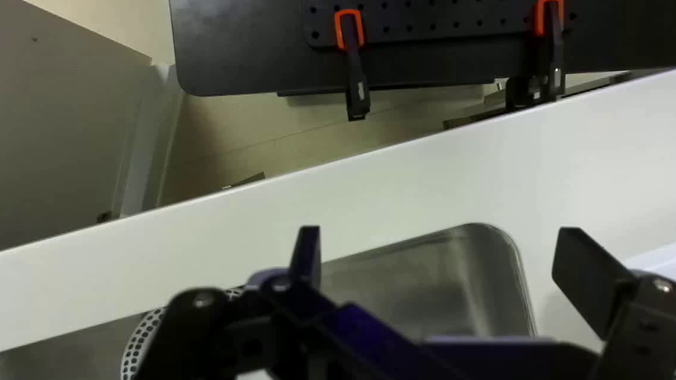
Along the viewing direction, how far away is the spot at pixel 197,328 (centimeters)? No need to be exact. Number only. 10
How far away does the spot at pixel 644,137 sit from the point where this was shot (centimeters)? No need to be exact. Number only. 45
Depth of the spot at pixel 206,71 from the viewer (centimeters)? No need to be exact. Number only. 49
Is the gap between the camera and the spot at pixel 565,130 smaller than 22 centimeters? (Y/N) N
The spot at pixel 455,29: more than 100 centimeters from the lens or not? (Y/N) N
